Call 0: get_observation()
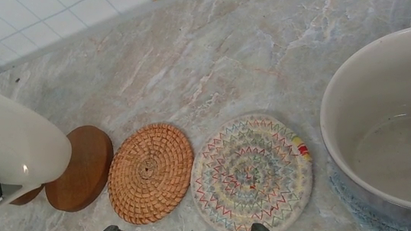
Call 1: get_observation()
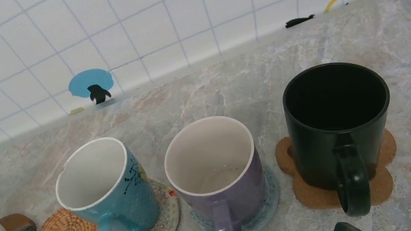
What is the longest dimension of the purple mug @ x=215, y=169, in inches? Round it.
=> 5 in
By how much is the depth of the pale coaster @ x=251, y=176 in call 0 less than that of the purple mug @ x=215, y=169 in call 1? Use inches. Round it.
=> 4 in
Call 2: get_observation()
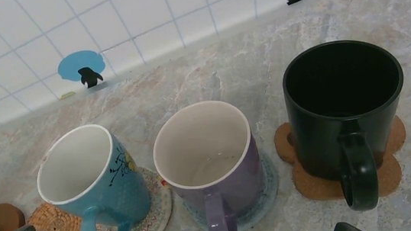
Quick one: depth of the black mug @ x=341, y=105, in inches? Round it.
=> 11 in
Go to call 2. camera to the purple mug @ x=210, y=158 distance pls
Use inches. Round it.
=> 13 in
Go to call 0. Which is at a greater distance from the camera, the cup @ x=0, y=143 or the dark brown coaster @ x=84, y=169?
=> the dark brown coaster
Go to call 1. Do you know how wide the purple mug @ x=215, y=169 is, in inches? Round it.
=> 3 in
